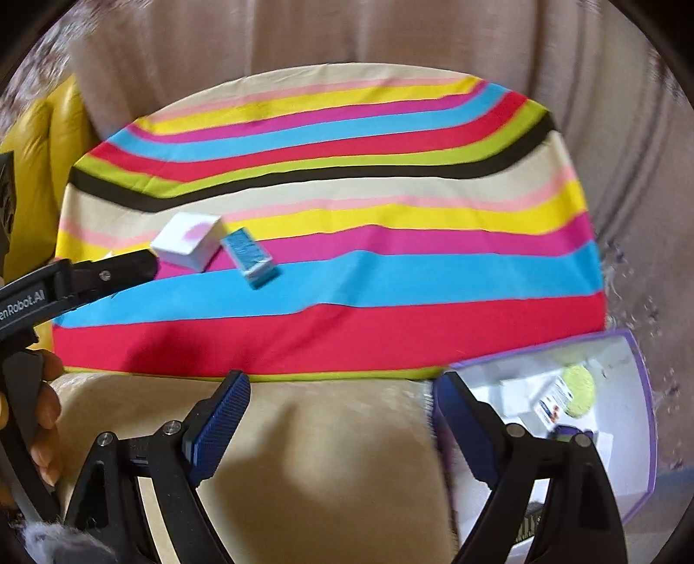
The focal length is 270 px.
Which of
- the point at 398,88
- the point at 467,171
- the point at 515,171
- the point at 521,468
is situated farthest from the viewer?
the point at 398,88

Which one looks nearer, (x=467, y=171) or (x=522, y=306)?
(x=522, y=306)

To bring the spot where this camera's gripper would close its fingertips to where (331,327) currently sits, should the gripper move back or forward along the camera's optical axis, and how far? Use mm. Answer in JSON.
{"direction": "forward", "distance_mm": 104}

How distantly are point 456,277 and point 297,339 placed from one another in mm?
173

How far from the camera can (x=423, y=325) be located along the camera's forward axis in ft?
0.767

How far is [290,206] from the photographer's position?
344mm

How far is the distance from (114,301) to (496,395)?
51.3cm

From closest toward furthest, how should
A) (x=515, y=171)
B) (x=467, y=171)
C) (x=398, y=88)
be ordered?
(x=515, y=171) < (x=467, y=171) < (x=398, y=88)

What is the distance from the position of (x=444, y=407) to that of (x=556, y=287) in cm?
27.0

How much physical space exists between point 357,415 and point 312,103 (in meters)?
0.592

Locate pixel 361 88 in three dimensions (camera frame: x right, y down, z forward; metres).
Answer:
(0.042, -0.465, 0.452)

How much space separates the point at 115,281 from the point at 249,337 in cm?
14.2

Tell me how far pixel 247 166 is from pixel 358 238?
30.2 cm

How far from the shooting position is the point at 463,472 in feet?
0.520

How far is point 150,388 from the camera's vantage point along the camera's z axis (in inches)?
8.04

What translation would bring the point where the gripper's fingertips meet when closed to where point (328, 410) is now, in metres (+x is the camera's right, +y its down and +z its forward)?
(-0.012, 0.046, 0.060)

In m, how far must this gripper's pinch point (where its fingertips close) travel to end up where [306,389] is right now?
0.083

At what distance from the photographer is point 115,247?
33.4 cm

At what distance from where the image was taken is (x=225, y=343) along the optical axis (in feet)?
0.763

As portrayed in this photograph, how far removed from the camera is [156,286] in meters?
0.281

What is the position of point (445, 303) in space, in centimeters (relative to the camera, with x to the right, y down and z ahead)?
(9.9, 0.4, 24.5)

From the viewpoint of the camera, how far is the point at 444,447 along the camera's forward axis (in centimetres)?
17.3

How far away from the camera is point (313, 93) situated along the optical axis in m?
0.458

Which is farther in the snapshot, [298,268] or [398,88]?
[398,88]

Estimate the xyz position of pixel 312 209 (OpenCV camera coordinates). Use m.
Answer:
(-0.039, -0.119, 0.335)

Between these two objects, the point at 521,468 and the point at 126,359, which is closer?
the point at 521,468

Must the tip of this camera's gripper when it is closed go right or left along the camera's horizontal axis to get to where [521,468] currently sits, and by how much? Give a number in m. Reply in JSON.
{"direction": "right", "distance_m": 0.048}
